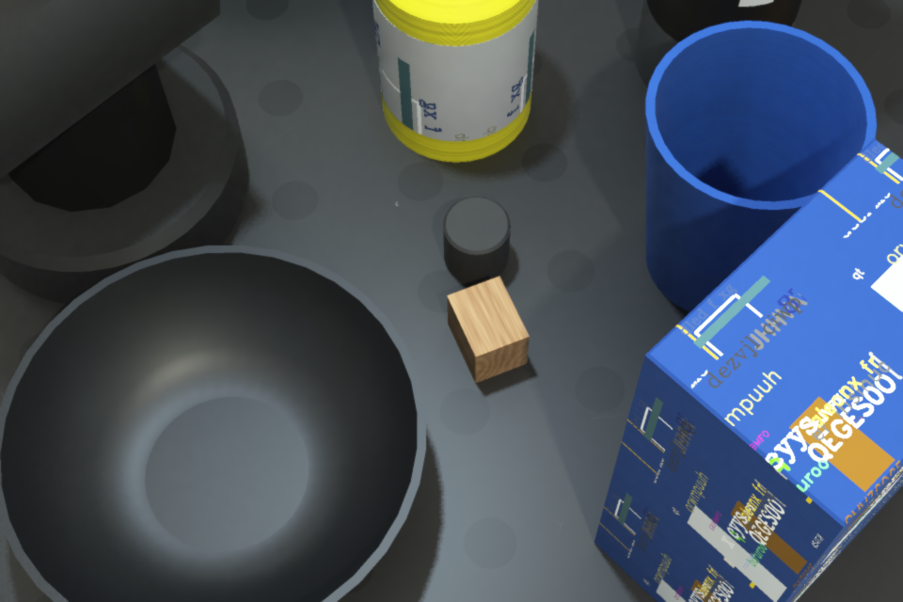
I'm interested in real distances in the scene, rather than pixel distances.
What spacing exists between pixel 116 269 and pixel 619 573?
209 millimetres

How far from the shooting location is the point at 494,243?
0.505 metres

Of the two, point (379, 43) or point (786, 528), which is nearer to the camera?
point (786, 528)

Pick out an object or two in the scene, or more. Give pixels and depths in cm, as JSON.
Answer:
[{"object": "bowl", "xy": [211, 435], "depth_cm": 49.4}, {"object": "block", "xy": [487, 329], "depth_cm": 49.1}]

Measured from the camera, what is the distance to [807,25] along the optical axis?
22.88 inches

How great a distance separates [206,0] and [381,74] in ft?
0.341

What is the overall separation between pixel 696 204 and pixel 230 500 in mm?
191

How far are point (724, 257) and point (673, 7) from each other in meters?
0.108

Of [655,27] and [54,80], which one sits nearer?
[54,80]

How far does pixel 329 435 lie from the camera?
49.3 cm

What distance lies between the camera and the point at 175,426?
495mm

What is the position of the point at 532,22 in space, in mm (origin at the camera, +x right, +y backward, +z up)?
(30, -503, 102)

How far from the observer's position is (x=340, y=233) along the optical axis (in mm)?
536

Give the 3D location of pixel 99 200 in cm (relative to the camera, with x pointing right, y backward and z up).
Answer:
(-12.8, -49.7, 3.6)

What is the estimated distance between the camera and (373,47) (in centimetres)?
57.8

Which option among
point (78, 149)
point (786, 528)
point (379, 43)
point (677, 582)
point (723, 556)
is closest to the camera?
point (786, 528)

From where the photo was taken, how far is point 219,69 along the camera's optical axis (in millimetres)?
574

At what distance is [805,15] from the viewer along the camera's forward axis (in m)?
0.584
